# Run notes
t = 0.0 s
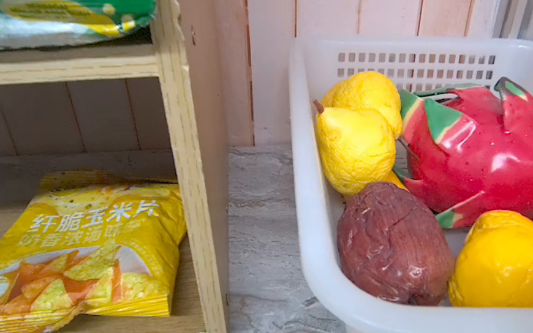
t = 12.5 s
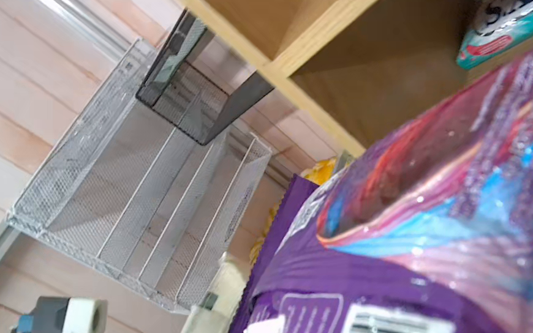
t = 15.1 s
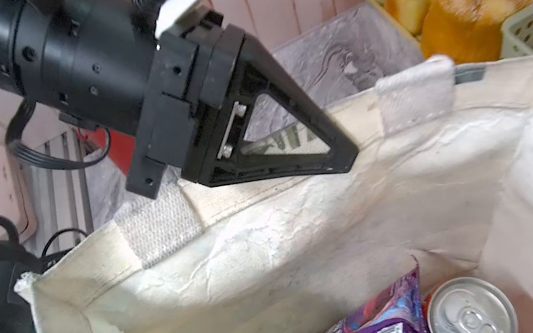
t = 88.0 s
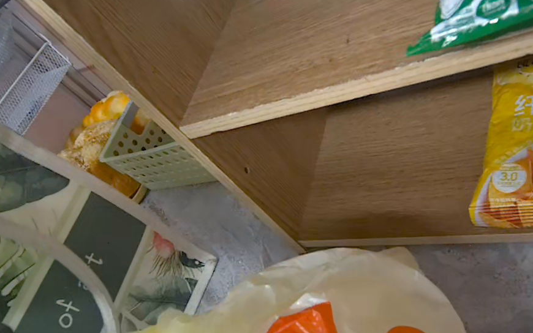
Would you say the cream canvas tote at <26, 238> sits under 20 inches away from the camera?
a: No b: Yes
b
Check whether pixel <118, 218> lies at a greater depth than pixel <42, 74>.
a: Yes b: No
b
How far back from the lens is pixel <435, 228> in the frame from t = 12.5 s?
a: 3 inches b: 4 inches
a
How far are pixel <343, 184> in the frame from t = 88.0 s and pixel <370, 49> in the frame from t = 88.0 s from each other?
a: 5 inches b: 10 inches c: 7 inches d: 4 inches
c
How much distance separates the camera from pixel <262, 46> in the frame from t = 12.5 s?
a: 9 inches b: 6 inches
a
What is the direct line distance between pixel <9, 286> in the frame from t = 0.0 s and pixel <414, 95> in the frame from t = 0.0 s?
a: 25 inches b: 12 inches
b
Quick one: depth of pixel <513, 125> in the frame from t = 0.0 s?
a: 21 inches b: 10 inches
b
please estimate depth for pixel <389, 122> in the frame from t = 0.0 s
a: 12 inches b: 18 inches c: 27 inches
a
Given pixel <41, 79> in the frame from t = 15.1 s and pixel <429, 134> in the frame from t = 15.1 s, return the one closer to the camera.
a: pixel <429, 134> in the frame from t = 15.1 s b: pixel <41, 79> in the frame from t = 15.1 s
b
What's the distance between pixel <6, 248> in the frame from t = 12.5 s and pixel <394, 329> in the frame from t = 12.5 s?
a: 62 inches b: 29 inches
b
